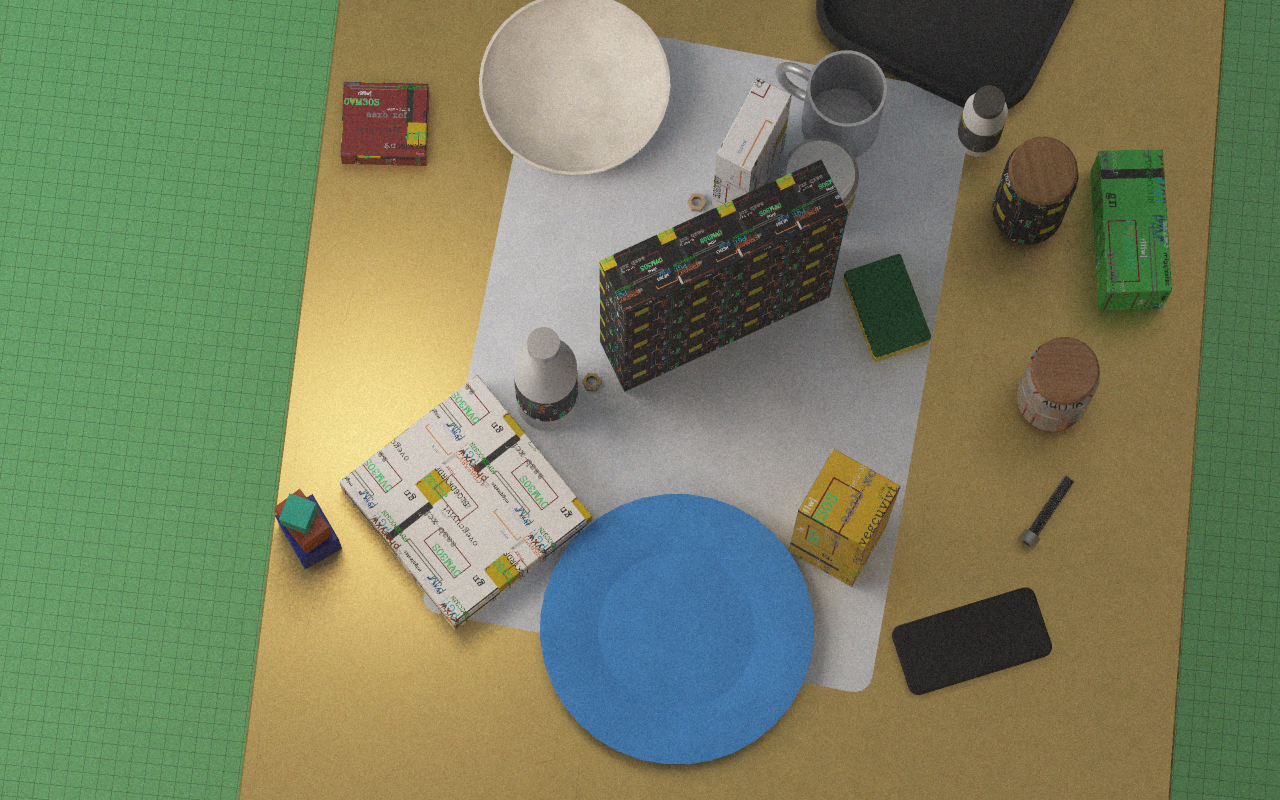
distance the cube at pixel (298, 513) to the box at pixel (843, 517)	0.5 m
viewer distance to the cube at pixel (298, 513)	3.6 m
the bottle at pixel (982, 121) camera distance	3.7 m
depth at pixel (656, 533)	3.7 m
